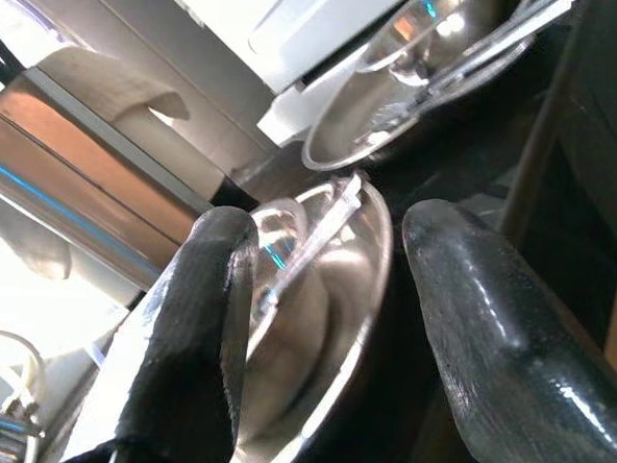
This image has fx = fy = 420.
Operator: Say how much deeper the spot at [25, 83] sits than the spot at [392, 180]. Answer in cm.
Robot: approximately 10.6 cm
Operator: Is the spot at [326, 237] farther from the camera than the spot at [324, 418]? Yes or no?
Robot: yes
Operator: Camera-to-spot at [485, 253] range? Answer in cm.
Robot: approximately 6.8 cm
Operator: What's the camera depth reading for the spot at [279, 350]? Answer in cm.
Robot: approximately 16.7 cm
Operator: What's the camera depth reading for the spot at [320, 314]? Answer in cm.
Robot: approximately 18.3 cm
